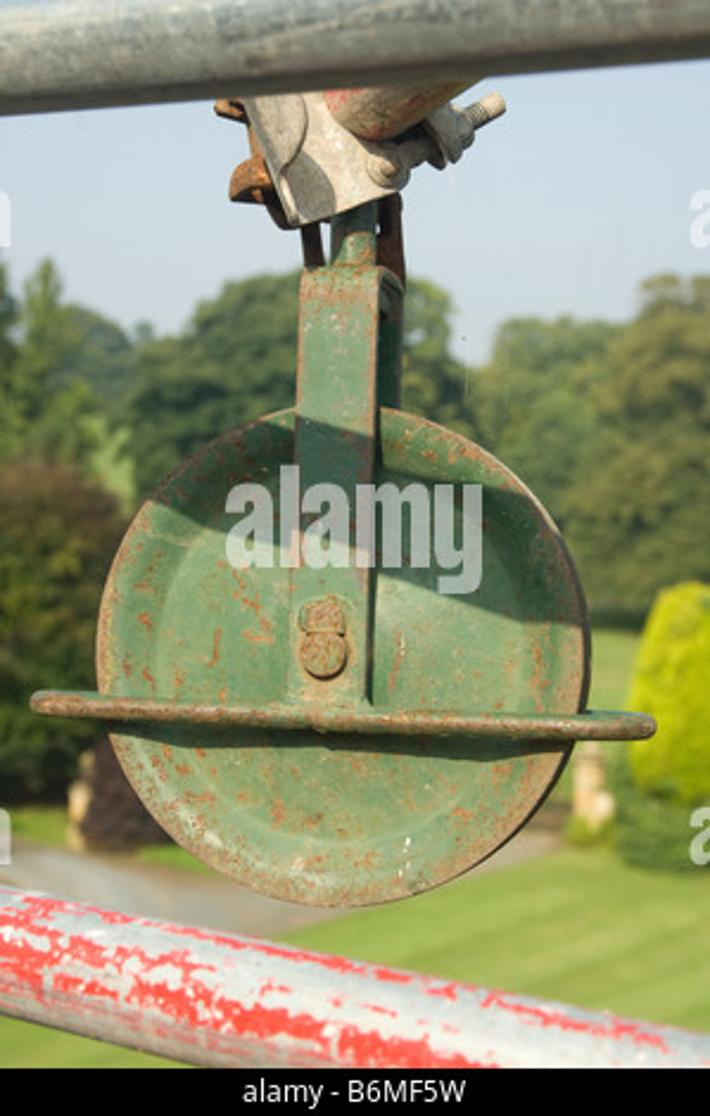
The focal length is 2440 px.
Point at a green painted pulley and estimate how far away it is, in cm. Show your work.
Location: (343, 630)
Endpoints: (338, 905), (352, 212)
Apparent size = √((352 − 338)² + (905 − 212)²) = 693 px
Real size ≈ 35.3 cm
Depth = focal length × real size / apparent size = 2440 × 35.3 / 693 = 124.3 cm
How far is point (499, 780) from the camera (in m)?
1.213
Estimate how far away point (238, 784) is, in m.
1.256
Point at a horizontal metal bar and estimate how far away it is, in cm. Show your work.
Location: (355, 720)
Endpoints: (32, 706), (654, 730)
Apparent size = √((654 − 32)² + (730 − 706)²) = 622 px
Real size ≈ 30.2 cm
Depth = focal length × real size / apparent size = 2440 × 30.2 / 622 = 118.5 cm
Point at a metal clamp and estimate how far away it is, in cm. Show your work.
Location: (345, 150)
Endpoints: (236, 172), (504, 112)
Apparent size = √((504 − 236)² + (172 − 112)²) = 275 px
Real size ≈ 14.0 cm
Depth = focal length × real size / apparent size = 2440 × 14.0 / 275 = 124.2 cm
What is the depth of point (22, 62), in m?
0.882
